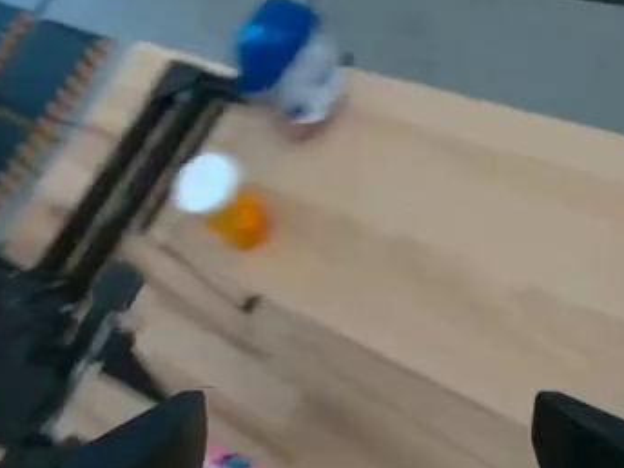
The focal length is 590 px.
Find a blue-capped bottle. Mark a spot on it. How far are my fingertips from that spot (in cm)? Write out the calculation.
Where the fingertips would meet: pixel (377, 412), depth ≈ 10.9 cm
Blue-capped bottle: pixel (291, 78), depth ≈ 40.5 cm
Ahead = object depth − fingertip depth = 40.5 − 10.9 = 29.6 cm
Right of the fingertips ≈ -3.0 cm
Down from the fingertips ≈ -17.8 cm
Distance = √(ahead² + right² + down²) = √(29.6² + (-3.0)² + (-17.8)²) = 34.7 cm
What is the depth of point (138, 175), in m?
0.71
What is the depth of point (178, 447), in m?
0.09
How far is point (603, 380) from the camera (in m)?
0.33
